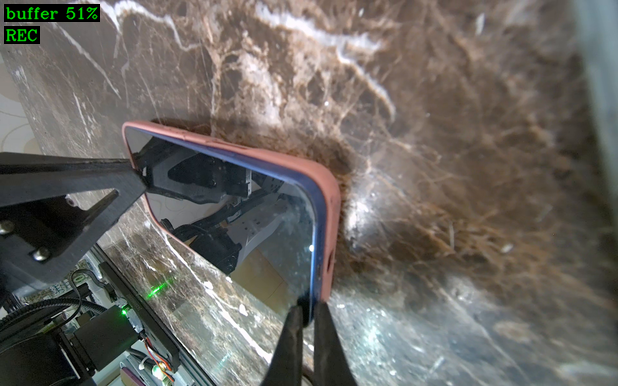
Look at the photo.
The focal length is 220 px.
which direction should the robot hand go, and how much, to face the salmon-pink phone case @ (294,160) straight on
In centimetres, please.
0.5cm left and 5.9cm up
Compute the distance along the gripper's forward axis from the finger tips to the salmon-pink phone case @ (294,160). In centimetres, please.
1.9cm
